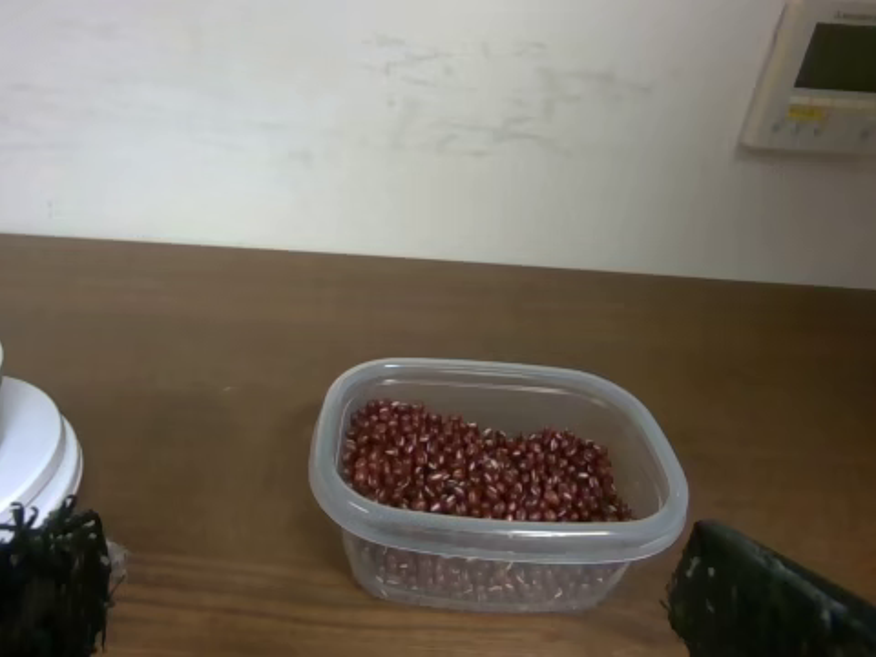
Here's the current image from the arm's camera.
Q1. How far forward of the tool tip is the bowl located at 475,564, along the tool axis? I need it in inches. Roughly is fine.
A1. 4 inches

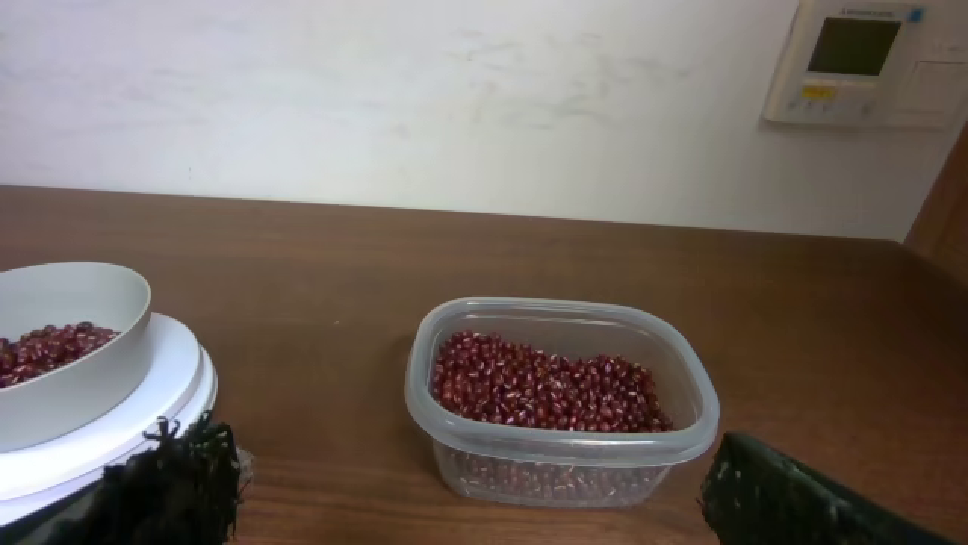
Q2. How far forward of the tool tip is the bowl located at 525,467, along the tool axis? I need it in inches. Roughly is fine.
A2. 4 inches

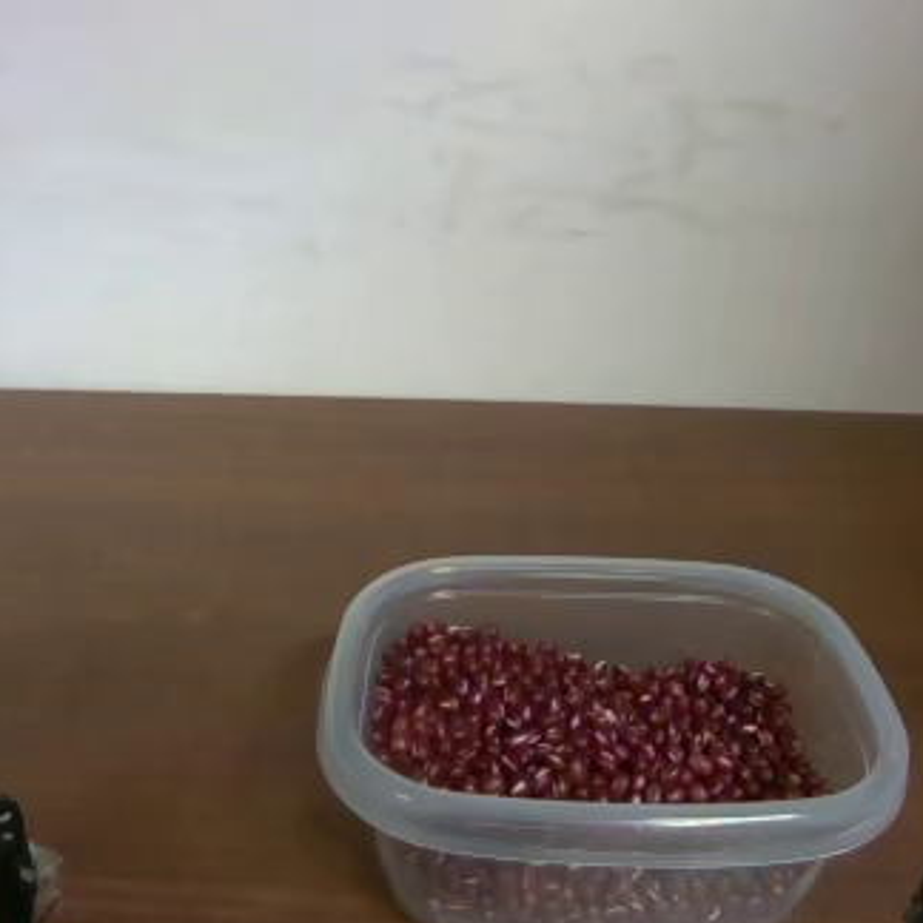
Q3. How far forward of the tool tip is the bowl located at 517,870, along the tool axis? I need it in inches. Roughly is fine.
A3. 4 inches

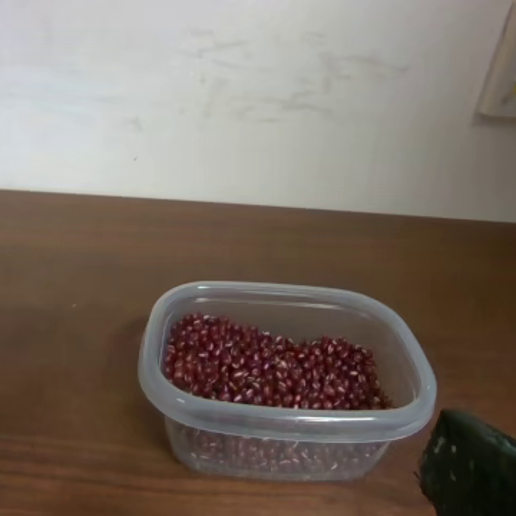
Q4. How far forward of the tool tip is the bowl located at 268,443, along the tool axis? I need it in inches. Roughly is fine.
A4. 4 inches

